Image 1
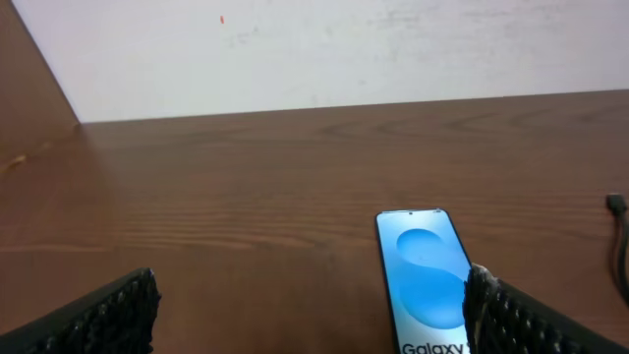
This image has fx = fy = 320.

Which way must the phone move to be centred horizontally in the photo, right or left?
left
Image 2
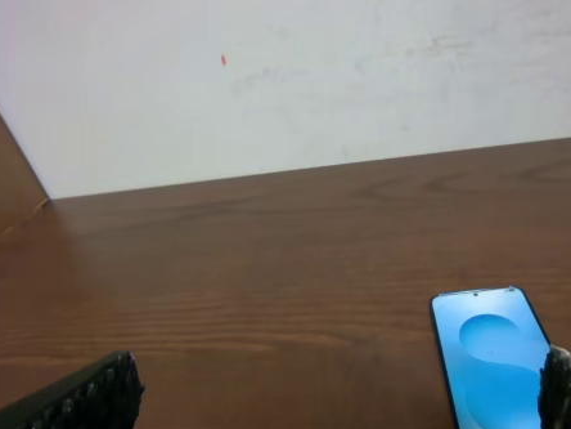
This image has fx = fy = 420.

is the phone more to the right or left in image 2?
right
